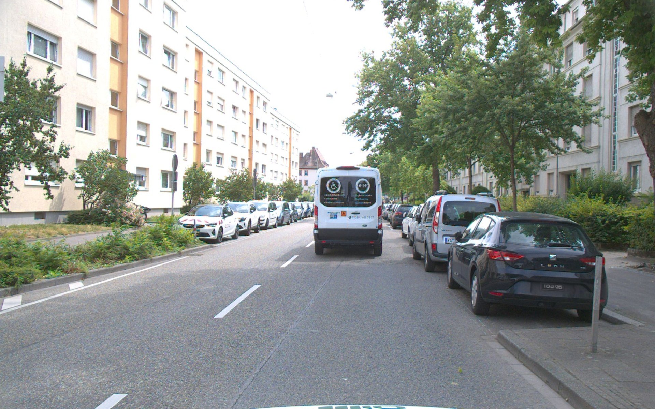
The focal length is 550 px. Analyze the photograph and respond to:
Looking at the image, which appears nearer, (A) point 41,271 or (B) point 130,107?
(A) point 41,271

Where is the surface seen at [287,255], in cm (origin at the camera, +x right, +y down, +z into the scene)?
(-129, 149, 1571)

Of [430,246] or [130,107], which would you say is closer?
[430,246]

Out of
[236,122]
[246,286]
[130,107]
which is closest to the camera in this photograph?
[246,286]

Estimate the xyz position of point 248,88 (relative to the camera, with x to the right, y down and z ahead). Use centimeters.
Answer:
(-1041, -1330, 6791)

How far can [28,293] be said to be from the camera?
9431 millimetres

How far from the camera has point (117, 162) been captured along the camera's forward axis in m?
32.8

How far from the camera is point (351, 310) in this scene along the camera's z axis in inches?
298

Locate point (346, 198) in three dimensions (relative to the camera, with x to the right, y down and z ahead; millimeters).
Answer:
(366, -69, 15028)

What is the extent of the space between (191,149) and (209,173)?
3641mm

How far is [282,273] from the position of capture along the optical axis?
11.7 meters

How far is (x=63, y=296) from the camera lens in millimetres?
9086

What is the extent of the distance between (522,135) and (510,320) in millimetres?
18704

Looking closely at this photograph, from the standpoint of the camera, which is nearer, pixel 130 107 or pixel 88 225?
pixel 88 225

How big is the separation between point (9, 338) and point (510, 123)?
22.1 m

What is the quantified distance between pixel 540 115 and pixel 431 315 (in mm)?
20238

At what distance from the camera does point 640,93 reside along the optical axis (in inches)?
533

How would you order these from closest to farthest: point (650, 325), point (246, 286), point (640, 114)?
point (650, 325) < point (246, 286) < point (640, 114)

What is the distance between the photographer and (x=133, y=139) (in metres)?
34.0

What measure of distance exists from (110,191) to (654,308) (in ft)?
81.4

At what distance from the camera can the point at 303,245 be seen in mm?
19652

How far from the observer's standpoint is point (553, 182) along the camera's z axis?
4387 centimetres

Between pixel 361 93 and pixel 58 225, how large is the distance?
3347 cm
